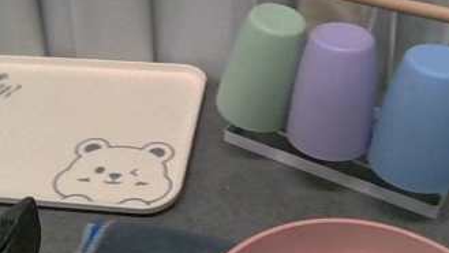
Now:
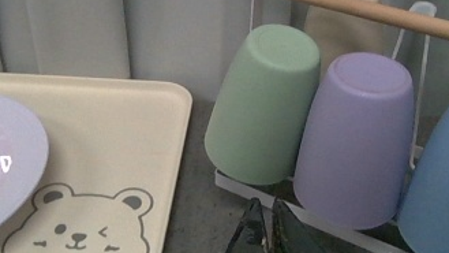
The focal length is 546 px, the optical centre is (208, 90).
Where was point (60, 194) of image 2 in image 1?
[99, 146]
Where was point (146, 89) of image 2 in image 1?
[168, 70]
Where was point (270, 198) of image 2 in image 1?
[269, 149]
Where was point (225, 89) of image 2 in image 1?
[233, 54]
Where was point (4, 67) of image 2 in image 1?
[48, 52]
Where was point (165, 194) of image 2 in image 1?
[184, 147]
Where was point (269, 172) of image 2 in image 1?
[267, 121]
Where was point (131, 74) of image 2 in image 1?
[155, 58]
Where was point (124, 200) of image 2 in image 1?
[151, 150]
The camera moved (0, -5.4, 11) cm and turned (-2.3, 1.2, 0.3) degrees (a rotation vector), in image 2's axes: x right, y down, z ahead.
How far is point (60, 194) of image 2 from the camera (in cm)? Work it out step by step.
Match in image 1: (99, 146)
Lens distortion: small
With the camera's turn undone = (99, 146) rotated by (2.3, -1.2, -0.3) degrees = (88, 125)
Disparity in y = 125 − 194 = -69 px
Pixels from centre = 125 − 90 = 35 px
Depth = (focal length × move down − pixels from centre × move ahead) ÷ disparity = (546 × (-5.4) − 35 × 11) ÷ (-69) = (-2948.4 − 385) ÷ (-69) = -3333.4 ÷ (-69) = 48.3 cm
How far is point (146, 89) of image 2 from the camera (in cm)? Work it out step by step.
Match in image 1: (168, 70)
Lens distortion: small
With the camera's turn undone = (168, 70) rotated by (2.3, -1.2, -0.3) degrees = (156, 48)
Disparity in y = 48 − 89 = -41 px
Pixels from centre = 48 − 90 = -42 px
Depth = (focal length × move down − pixels from centre × move ahead) ÷ disparity = (546 × (-5.4) − (-42) × 11) ÷ (-41) = (-2948.4 − (-462)) ÷ (-41) = -2486.4 ÷ (-41) = 60.6 cm
